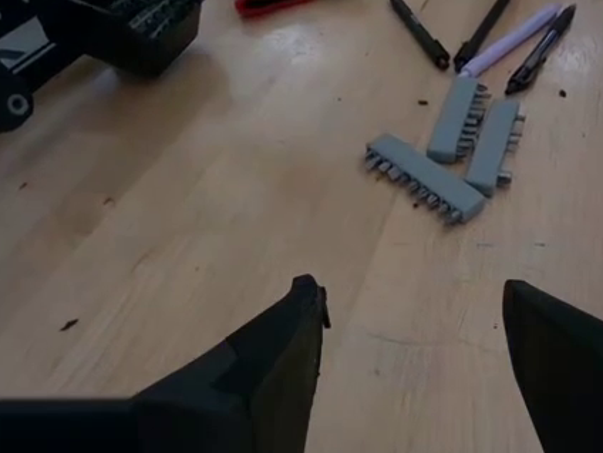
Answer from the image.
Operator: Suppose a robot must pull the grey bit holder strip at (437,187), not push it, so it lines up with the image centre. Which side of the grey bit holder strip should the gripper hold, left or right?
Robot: left
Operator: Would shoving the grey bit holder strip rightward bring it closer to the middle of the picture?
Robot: no
